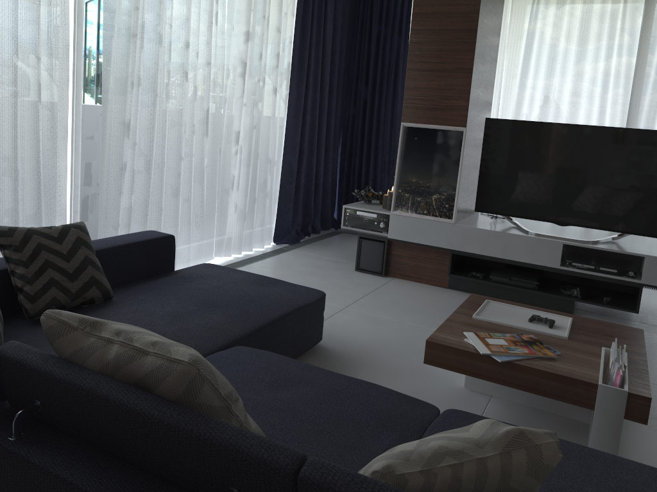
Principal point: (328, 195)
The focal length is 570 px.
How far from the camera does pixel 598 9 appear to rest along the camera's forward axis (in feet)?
16.4

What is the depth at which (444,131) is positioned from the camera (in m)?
4.15

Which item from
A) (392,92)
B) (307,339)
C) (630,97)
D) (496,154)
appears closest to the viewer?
(307,339)

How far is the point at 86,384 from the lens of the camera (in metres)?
1.19

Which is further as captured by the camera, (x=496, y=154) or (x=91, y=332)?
(x=496, y=154)

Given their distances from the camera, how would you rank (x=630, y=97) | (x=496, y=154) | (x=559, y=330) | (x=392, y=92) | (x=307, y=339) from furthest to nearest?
(x=392, y=92) > (x=630, y=97) > (x=496, y=154) > (x=307, y=339) > (x=559, y=330)

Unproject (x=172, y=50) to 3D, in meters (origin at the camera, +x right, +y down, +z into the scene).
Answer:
(-1.04, -0.96, 3.77)

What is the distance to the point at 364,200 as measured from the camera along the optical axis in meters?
4.80

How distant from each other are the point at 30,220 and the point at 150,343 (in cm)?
219

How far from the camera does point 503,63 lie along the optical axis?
17.6 ft

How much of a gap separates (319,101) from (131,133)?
2301mm

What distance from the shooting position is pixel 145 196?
3651mm

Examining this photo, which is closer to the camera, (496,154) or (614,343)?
(614,343)

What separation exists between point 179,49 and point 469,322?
2550 mm

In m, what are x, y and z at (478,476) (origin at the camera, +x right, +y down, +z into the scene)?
(0.26, 0.50, 1.00)

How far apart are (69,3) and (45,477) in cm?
275

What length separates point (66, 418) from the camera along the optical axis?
1.25 m

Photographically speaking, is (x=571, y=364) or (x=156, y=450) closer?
(x=156, y=450)

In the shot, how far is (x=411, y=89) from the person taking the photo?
424 cm

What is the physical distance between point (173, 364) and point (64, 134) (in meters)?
2.40

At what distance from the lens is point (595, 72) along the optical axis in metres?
5.00

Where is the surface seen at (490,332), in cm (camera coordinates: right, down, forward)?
(69, 59, 243)

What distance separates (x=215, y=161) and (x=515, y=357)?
2.76 metres
